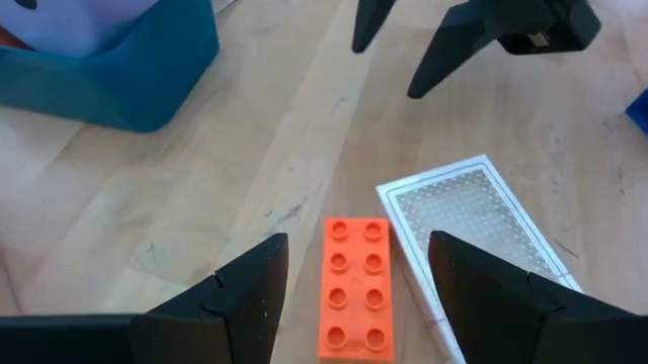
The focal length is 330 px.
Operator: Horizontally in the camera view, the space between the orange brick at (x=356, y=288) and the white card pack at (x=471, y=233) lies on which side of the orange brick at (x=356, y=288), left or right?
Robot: right
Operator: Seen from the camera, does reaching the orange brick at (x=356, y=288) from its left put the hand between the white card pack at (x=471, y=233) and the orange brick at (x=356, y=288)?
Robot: no
